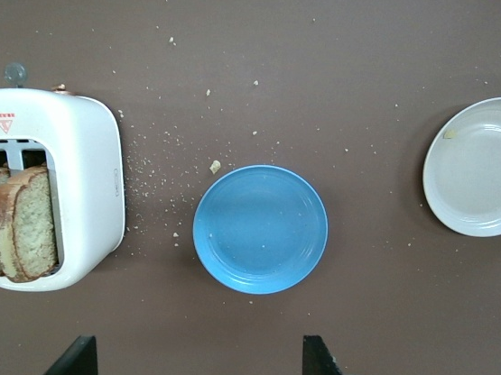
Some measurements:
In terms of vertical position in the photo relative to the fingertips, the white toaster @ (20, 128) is further up.
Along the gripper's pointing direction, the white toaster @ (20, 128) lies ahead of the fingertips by 0.20 metres.
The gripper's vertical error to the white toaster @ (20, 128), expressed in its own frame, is 0.13 metres up.
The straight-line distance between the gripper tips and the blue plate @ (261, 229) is 0.38 metres.
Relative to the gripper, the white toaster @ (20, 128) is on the left.
